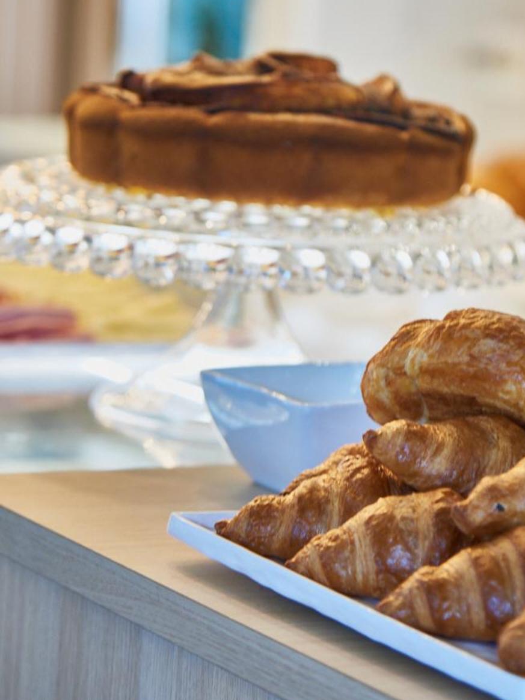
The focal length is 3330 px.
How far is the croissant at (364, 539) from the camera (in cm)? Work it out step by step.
Endpoints: (311, 580), (456, 495)
Physical size ≈ 7.5 cm
Apparent size = sqrt((456 - 311)^2 + (580 - 495)^2) = 168 px
Depth = focal length * physical size / apparent size = 3330 * 7.5 / 168 = 148.7 cm
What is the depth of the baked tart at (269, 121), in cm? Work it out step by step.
Endpoints: (65, 118), (475, 136)
Physical size ≈ 23.2 cm
Apparent size = sqrt((475 - 65)^2 + (136 - 118)^2) = 410 px
Depth = focal length * physical size / apparent size = 3330 * 23.2 / 410 = 188.4 cm
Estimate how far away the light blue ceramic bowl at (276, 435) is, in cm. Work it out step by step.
Endpoints: (215, 425), (373, 425)
Physical size ≈ 7.9 cm
Apparent size = 373 - 215 = 158 px
Depth = focal length * physical size / apparent size = 3330 * 7.9 / 158 = 166.5 cm
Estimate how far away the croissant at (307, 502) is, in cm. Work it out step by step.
Endpoints: (241, 547), (379, 464)
Physical size ≈ 7.3 cm
Apparent size = sqrt((379 - 241)^2 + (547 - 464)^2) = 161 px
Depth = focal length * physical size / apparent size = 3330 * 7.3 / 161 = 151.0 cm
